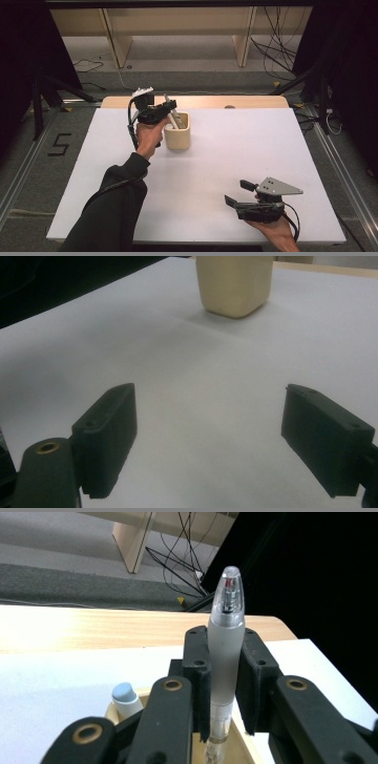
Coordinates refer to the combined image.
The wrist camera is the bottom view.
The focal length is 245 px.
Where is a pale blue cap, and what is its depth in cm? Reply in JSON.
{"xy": [125, 698], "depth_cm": 12.9}
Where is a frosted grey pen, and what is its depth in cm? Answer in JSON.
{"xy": [224, 643], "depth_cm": 8.7}
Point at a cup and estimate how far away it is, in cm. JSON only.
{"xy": [242, 747], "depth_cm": 15.5}
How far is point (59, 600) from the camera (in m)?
1.273
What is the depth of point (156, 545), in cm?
215.2
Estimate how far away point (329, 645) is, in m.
1.187
